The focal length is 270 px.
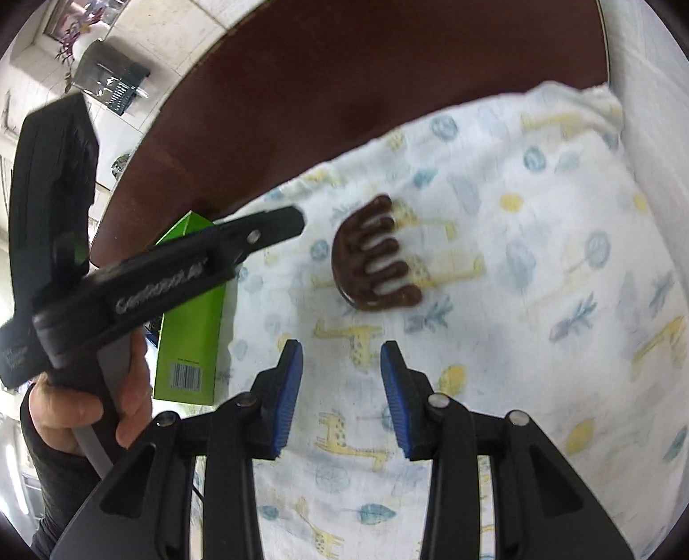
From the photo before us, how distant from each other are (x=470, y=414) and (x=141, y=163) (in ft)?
1.094

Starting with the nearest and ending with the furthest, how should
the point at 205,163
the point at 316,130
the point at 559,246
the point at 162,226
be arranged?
1. the point at 559,246
2. the point at 316,130
3. the point at 205,163
4. the point at 162,226

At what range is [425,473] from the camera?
0.121 metres

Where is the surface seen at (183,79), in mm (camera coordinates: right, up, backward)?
(-125, 157, -141)

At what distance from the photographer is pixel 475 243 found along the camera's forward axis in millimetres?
156

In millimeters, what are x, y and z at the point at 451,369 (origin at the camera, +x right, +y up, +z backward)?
(60, -50, -139)

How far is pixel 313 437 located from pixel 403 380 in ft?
0.386

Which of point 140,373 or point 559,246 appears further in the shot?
point 559,246

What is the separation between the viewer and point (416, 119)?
182mm

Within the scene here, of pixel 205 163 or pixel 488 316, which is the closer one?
pixel 488 316

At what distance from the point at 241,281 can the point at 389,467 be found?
228 mm

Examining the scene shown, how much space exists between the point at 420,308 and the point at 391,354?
0.209 ft

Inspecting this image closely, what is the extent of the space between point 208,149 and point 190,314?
0.163 meters

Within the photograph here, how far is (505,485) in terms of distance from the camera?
4.5 centimetres

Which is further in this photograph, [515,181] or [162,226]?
[162,226]

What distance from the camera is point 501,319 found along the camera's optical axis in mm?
133

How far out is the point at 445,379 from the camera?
13.9 centimetres

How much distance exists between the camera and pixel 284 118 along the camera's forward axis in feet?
0.614

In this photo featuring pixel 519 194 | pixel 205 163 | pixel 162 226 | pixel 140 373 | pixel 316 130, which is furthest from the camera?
pixel 162 226

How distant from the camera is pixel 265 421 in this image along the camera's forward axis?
0.071 metres

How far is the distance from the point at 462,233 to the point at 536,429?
13.1 cm

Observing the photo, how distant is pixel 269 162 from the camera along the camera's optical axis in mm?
230

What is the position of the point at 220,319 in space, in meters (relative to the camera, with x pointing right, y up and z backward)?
(-0.136, -0.043, -0.276)
